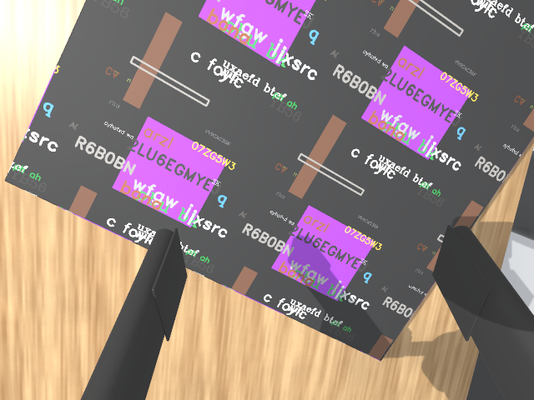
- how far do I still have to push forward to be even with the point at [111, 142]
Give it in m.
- Approximately 0.089 m.
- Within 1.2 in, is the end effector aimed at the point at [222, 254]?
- No.
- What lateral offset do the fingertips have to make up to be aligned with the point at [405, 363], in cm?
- My estimate is 10.6 cm right.
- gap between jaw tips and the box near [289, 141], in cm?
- Something like 9.9 cm.
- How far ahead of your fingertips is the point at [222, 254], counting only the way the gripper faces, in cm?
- Roughly 7.1 cm ahead of the tips.
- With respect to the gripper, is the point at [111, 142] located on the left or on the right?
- Easy: left.
